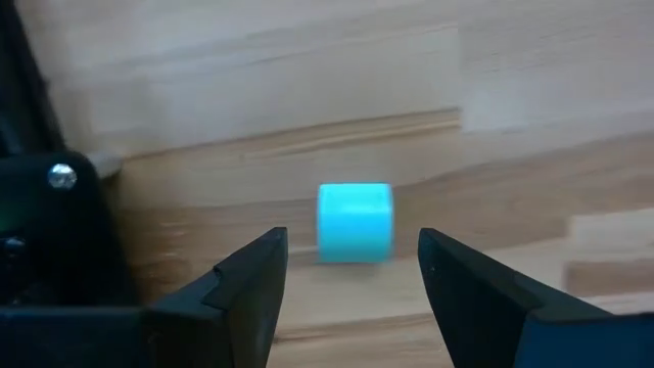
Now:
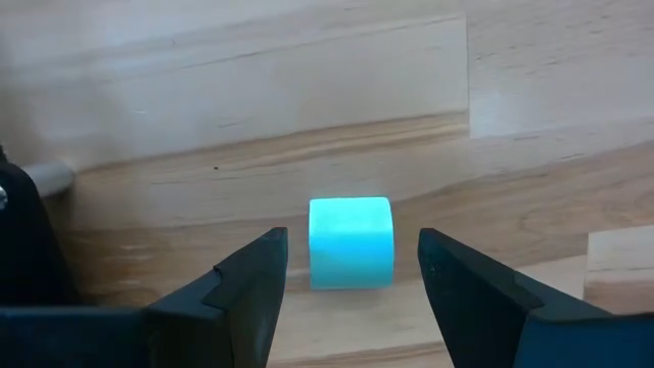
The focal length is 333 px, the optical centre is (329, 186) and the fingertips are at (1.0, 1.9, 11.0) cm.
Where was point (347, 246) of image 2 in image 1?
[351, 224]
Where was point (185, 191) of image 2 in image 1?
[216, 176]
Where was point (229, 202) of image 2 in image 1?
[253, 186]
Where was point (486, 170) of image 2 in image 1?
[477, 159]
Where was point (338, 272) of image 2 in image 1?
[343, 246]
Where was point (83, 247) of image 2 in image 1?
[131, 224]
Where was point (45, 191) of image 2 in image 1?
[100, 175]
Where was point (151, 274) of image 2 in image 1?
[186, 247]
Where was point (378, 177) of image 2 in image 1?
[381, 165]
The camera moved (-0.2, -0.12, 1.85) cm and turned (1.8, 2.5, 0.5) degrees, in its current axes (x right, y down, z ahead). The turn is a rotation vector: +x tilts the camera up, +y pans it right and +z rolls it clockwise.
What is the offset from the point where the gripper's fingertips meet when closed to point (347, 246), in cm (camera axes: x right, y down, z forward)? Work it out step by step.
In image 1: (351, 224)
Lens distortion: small
With the camera's turn undone = (351, 224) rotated by (-1.8, -2.5, -0.5) degrees = (337, 234)
Disparity in y = 234 - 246 = -12 px
Pixels from centre = 234 - 186 = 48 px
Depth = (focal length * move down - pixels from centre * move ahead) / disparity = (333 * (-0.12) - 48 * 1.85) / (-12) = (-39.96 - 88.8) / (-12) = -128.76 / (-12) = 10.7 cm
Right of the camera = (x - centre x) * depth / focal length = (347 - 329) * 10.7 / 333 = 0.6 cm
Down from the camera = (y - centre y) * depth / focal length = (246 - 186) * 10.7 / 333 = 1.9 cm
From the fingertips = (right, down, depth) - fingertips = (0.6, 1.9, 10.7) - (1.0, 1.9, 11.0) = (-0.4, 0.0, -0.3) cm
Between the fingers? yes
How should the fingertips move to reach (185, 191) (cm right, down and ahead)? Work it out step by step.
In image 1: (216, 176)
Lens distortion: small
With the camera's turn undone = (216, 176) rotated by (-1.8, -2.5, -0.5) degrees = (200, 187)
Disparity in x = 200 - 185 = 15 px
Pixels from centre = 200 - 329 = -129 px
Depth = (focal length * move right - pixels from centre * move ahead) / disparity = (333 * (-0.2) - (-129) * 1.85) / 15 = (-66.6 - (-238.65)) / 15 = 172.05 / 15 = 11.5 cm
Right of the camera = (x - centre x) * depth / focal length = (185 - 329) * 11.5 / 333 = -5.0 cm
Down from the camera = (y - centre y) * depth / focal length = (191 - 186) * 11.5 / 333 = 0.2 cm
From the fingertips = (right, down, depth) - fingertips = (-5.0, 0.2, 11.5) - (1.0, 1.9, 11.0) = (-6.0, -1.7, 0.5) cm
Between the fingers? no
